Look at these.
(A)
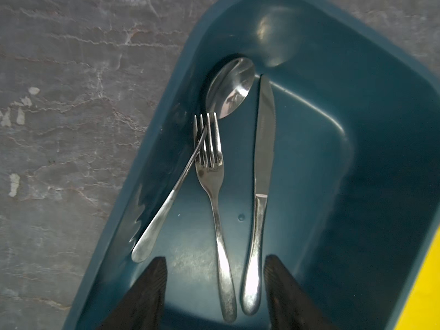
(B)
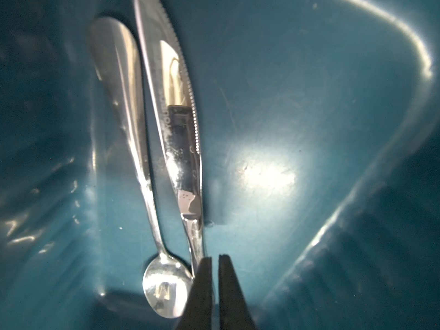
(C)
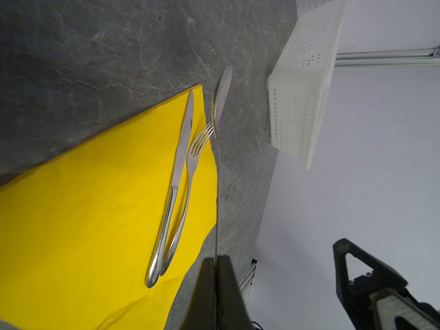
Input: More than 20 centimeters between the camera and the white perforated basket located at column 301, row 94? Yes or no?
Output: yes
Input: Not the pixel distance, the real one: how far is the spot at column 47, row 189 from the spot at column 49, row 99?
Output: Best guess: 4.5 centimeters.
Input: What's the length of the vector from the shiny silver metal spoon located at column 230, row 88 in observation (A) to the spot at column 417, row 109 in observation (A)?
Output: Estimated: 11.4 centimeters.
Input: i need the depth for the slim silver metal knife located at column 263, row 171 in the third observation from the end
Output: It's about 16.3 centimeters away.
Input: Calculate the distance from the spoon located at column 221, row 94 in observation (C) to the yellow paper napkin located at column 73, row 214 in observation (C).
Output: Approximately 18.6 centimeters.
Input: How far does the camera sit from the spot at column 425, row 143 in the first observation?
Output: I'd say 11.7 centimeters.
